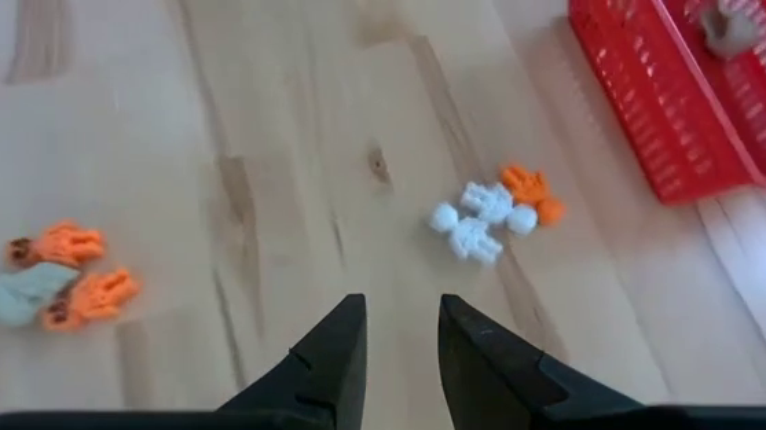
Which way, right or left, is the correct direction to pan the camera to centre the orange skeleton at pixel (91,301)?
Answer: Left
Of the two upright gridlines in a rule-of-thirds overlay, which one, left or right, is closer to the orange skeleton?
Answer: Left
